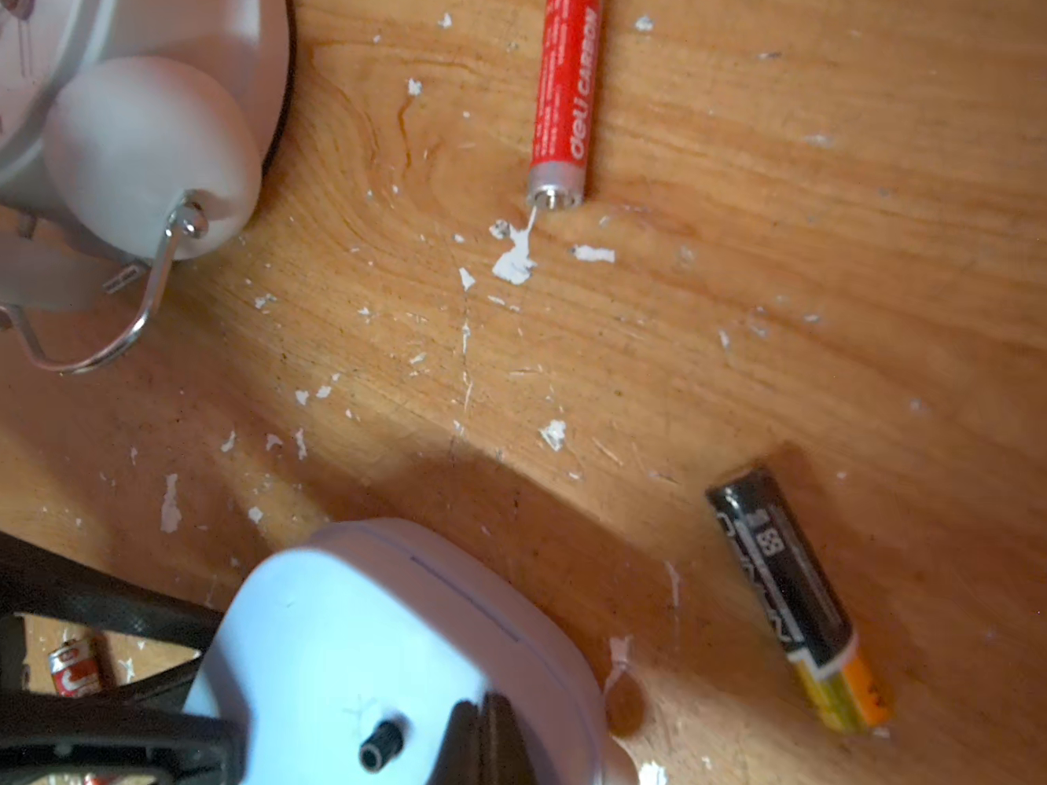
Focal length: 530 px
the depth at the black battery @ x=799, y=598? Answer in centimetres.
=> roughly 10.3 centimetres
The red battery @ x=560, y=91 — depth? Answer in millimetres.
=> roughly 122 millimetres
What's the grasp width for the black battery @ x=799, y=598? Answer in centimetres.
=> roughly 1.3 centimetres
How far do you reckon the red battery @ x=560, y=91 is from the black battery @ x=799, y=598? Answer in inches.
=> roughly 4.5 inches
